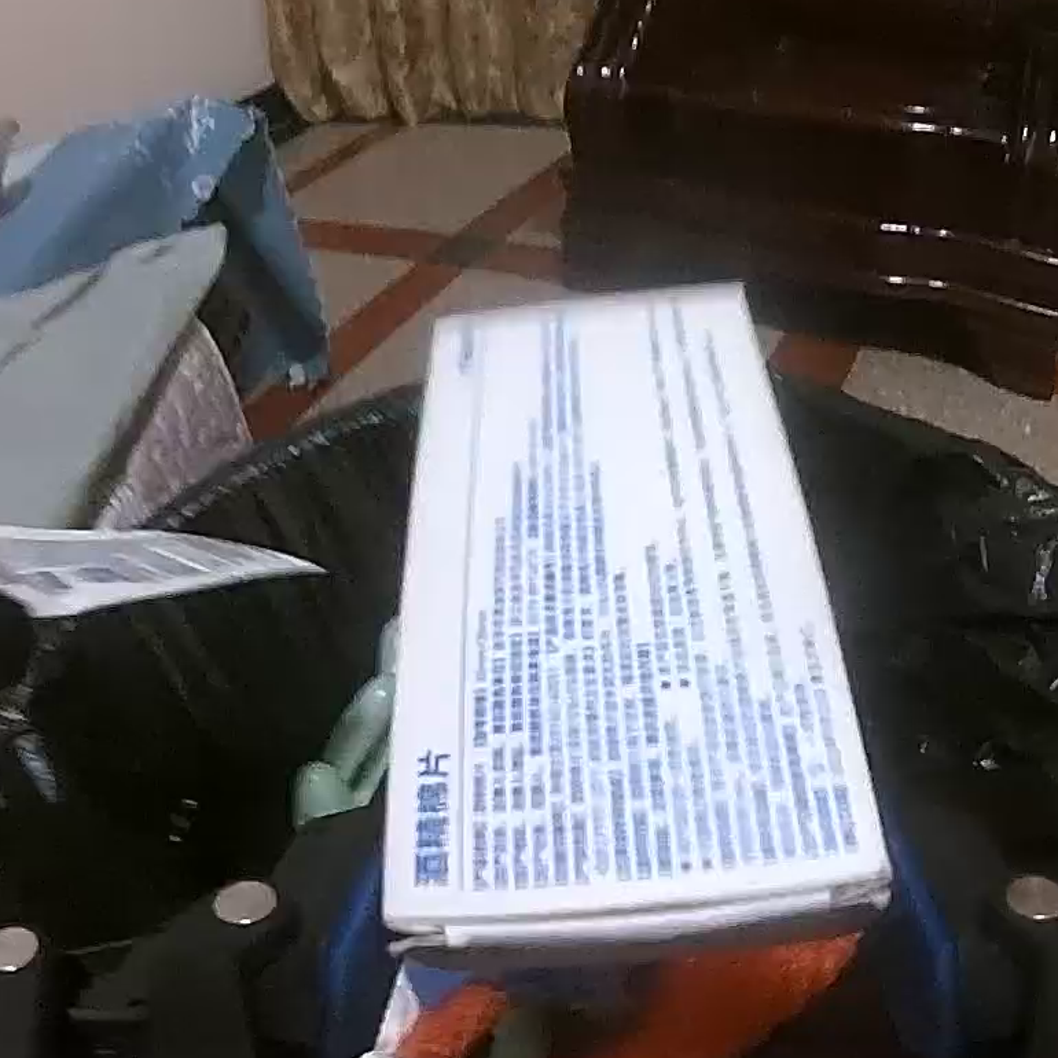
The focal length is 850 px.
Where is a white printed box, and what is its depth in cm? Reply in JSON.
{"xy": [625, 733], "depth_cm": 9.5}
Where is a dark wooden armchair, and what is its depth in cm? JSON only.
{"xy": [831, 94], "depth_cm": 107.2}
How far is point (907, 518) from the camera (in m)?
0.246
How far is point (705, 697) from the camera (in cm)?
9.8
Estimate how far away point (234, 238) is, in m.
1.027
